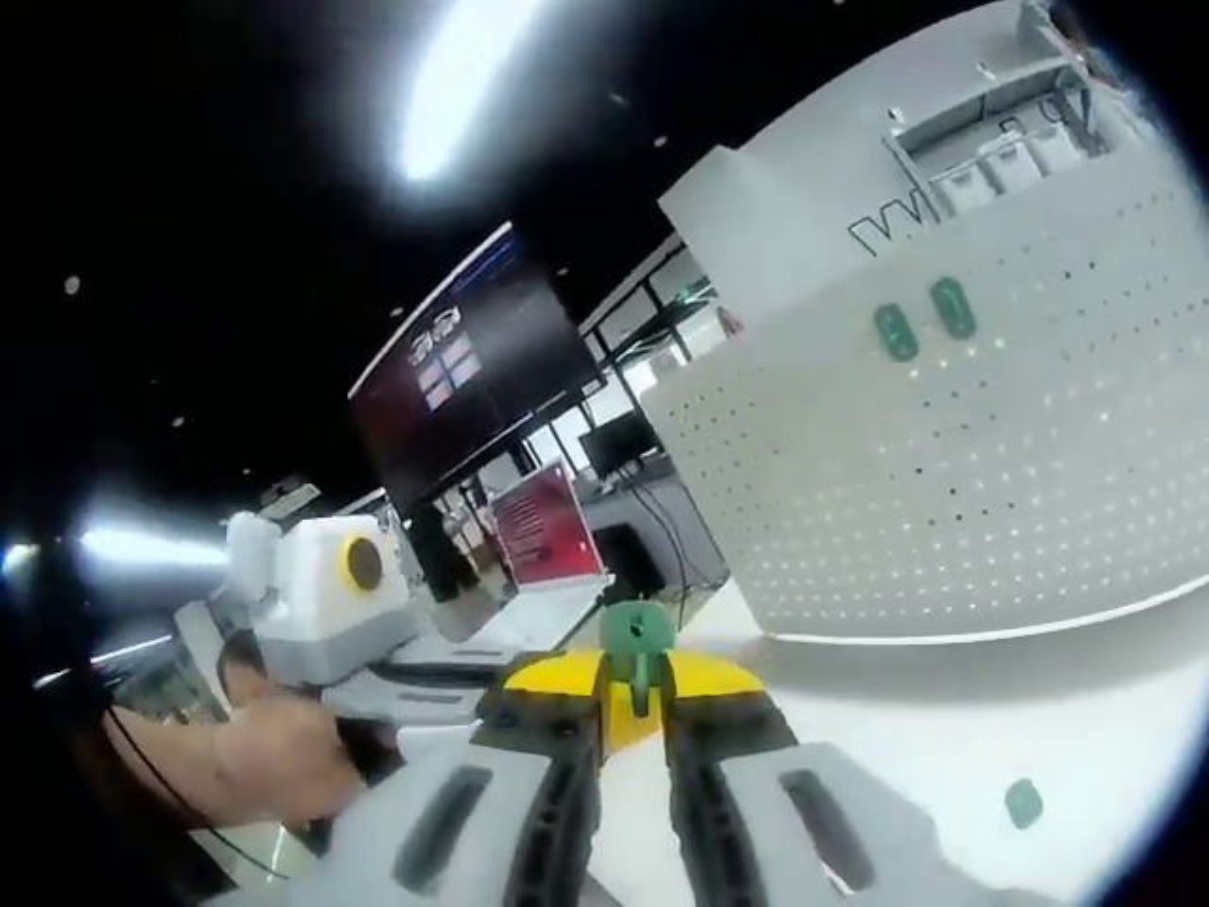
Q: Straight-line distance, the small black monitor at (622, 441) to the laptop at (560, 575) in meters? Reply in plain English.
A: About 2.279 m.
